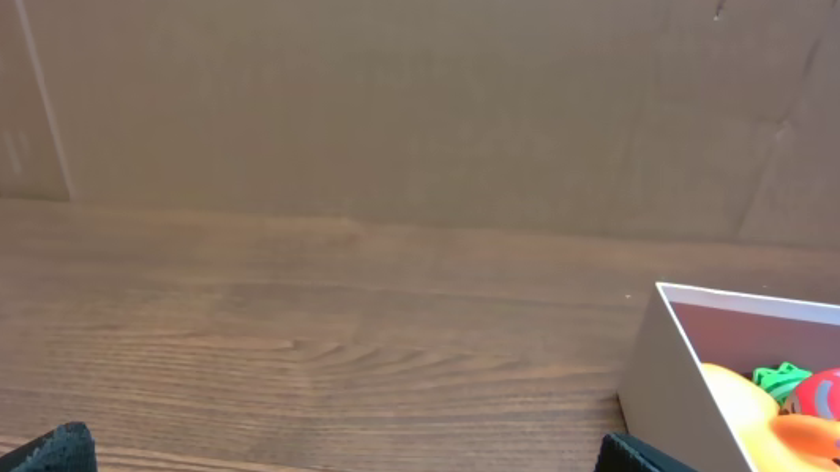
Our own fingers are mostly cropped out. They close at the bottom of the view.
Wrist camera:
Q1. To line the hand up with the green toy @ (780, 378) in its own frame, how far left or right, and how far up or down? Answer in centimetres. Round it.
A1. right: 26 centimetres, then down: 12 centimetres

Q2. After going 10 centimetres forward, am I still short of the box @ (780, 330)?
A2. yes

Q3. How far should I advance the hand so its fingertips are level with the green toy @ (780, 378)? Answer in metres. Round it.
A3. 0.18 metres

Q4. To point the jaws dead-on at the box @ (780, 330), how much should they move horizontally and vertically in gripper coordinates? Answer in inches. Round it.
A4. right: 10 inches, then down: 4 inches

